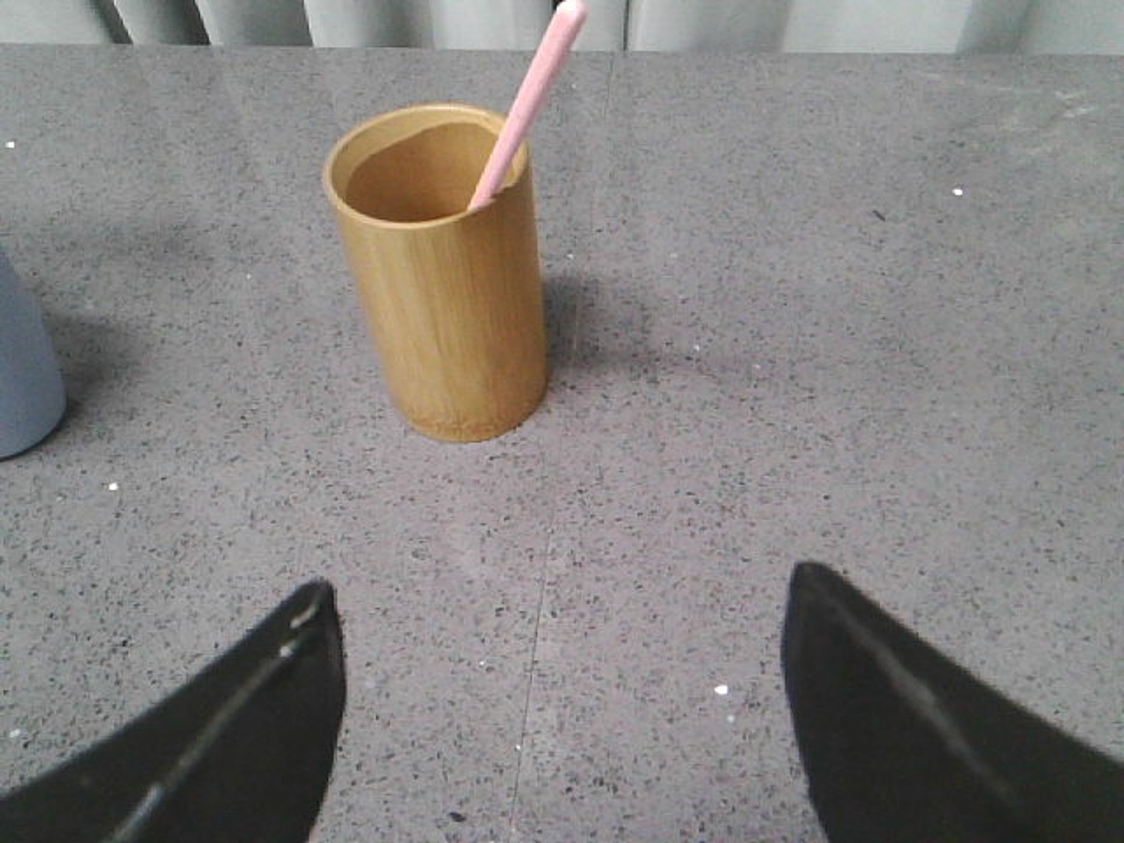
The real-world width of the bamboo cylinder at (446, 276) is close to 7 centimeters.
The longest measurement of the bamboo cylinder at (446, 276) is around 15 centimeters.
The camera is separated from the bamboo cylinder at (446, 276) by 32 centimeters.
